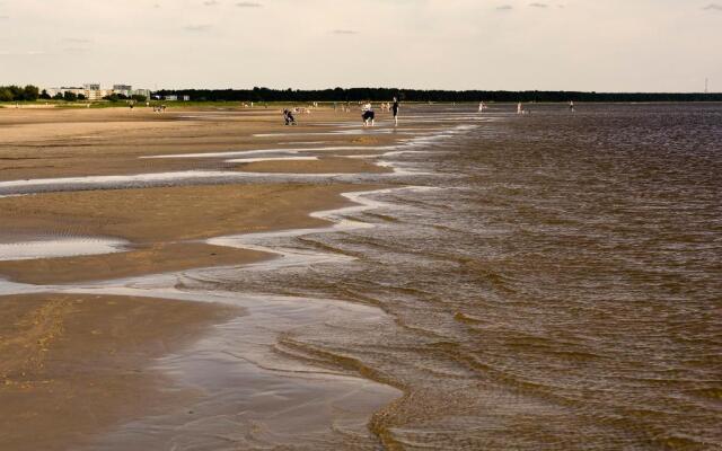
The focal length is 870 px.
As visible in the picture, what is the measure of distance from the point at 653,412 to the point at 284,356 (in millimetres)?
3354

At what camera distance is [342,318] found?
9789 millimetres

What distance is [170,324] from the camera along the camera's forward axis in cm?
946

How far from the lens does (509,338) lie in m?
8.91

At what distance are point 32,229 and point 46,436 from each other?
11.2 m

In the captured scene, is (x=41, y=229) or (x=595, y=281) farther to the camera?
(x=41, y=229)

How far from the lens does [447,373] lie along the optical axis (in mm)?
7742

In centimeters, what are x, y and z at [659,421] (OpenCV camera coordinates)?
(225, 148, 655)

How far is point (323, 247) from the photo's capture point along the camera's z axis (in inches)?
568

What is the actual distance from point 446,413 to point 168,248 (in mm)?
8731

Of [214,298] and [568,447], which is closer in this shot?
[568,447]

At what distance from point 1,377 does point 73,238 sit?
8355 millimetres

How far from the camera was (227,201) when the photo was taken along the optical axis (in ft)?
67.4

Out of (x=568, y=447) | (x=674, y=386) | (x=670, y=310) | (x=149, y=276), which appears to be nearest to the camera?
(x=568, y=447)

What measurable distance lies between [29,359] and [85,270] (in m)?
4.69

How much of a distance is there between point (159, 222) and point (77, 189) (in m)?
6.63

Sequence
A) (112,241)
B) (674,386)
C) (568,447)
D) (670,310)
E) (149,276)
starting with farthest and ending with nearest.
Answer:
(112,241)
(149,276)
(670,310)
(674,386)
(568,447)

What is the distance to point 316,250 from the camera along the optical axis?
14141 mm

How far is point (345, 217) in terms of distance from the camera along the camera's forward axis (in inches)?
711

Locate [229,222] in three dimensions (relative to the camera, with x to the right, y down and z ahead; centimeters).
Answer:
(-263, -6, 1734)

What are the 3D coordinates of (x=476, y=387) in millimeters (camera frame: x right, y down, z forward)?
(983, 1376, 7371)

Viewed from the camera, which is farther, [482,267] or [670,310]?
[482,267]

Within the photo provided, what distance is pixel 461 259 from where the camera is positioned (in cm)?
1320
